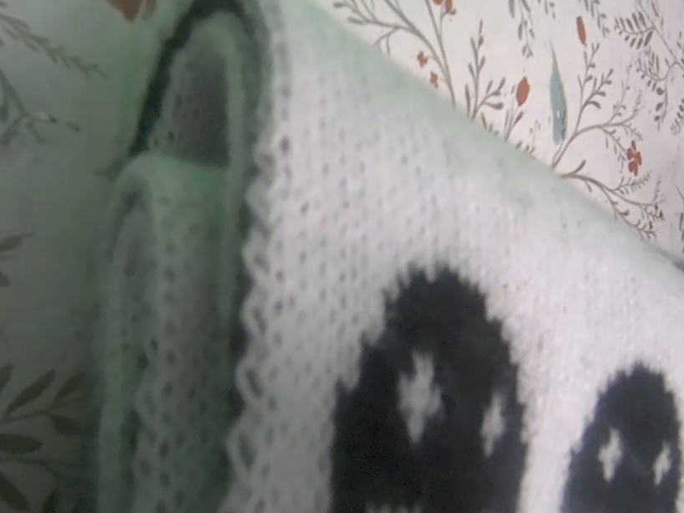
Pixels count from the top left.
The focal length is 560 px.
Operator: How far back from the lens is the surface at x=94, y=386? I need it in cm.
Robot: Around 9.6 cm
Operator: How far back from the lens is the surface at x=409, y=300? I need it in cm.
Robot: Around 7.5 cm
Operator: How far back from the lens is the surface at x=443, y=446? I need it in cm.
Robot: Around 8.0 cm
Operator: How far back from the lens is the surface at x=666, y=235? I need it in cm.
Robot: Around 28.5 cm
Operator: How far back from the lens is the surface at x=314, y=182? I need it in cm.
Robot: Around 6.6 cm
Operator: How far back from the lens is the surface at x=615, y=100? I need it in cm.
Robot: Around 24.6 cm
